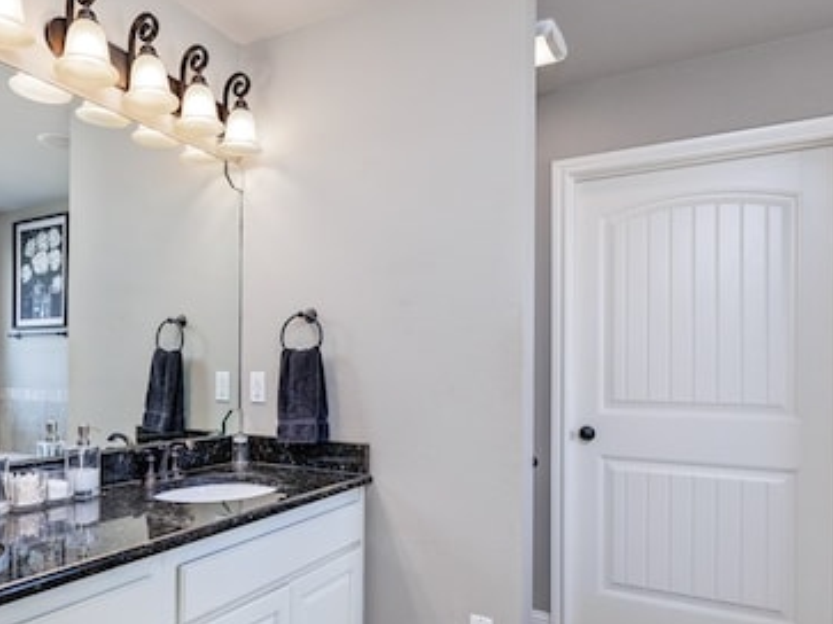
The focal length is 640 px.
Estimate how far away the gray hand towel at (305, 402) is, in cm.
217.0
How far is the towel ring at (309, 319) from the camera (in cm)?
224.4
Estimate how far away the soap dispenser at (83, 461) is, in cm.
178.1
